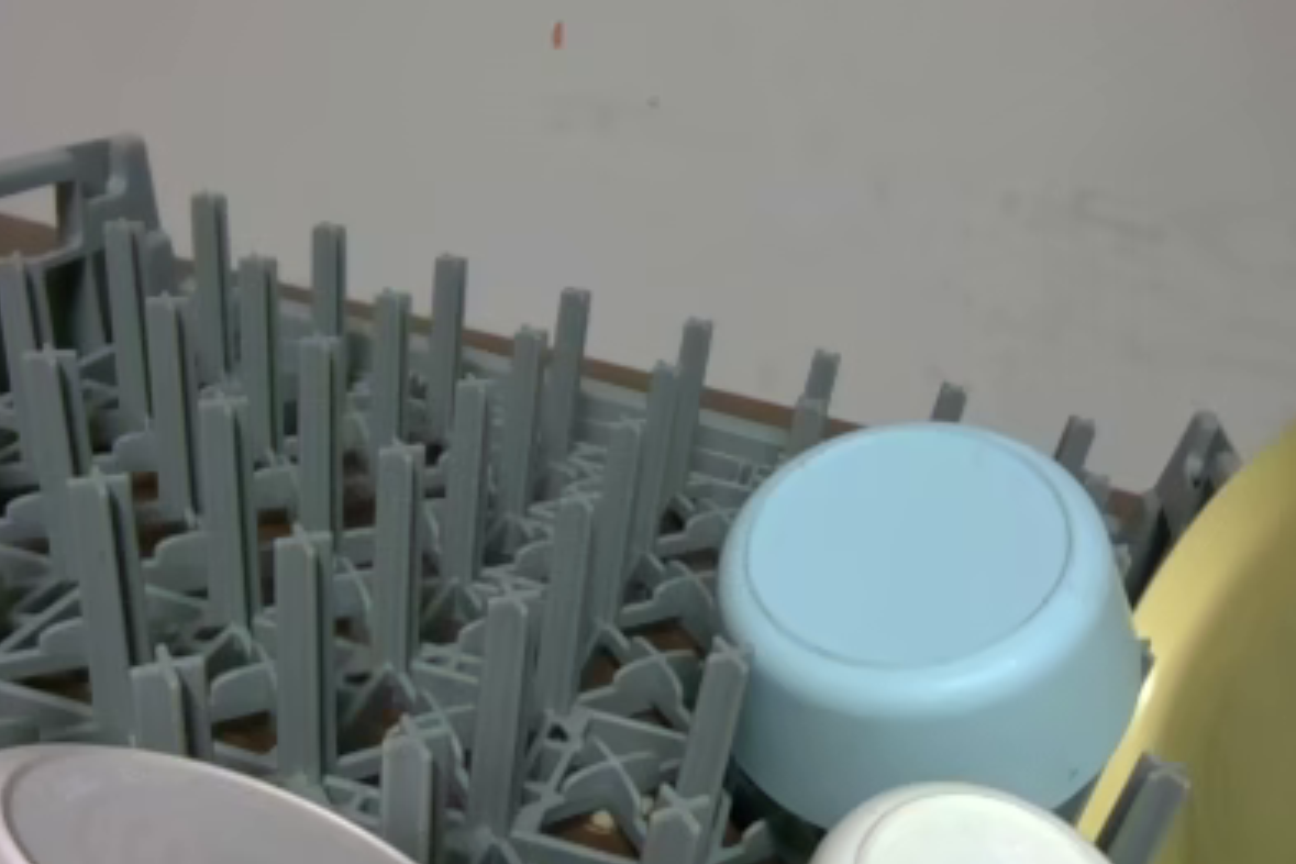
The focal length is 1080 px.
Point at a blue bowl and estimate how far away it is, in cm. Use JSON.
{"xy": [925, 618], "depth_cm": 24.8}
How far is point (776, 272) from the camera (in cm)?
58.8
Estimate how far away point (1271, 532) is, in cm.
33.3
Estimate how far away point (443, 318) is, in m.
0.453
